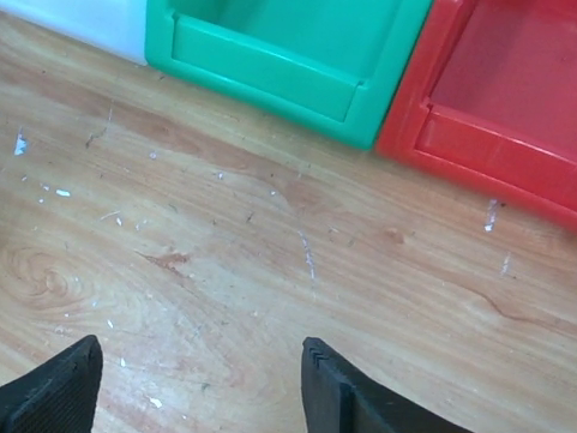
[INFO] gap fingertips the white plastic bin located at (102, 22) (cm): 19.2
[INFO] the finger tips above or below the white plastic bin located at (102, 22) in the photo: below
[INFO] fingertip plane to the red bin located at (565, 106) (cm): 14.1
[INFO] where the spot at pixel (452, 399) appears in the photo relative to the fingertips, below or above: below
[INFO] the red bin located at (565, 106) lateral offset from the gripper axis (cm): right: 16.9
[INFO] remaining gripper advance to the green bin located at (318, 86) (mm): 128
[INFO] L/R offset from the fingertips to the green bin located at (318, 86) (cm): right: 4.7
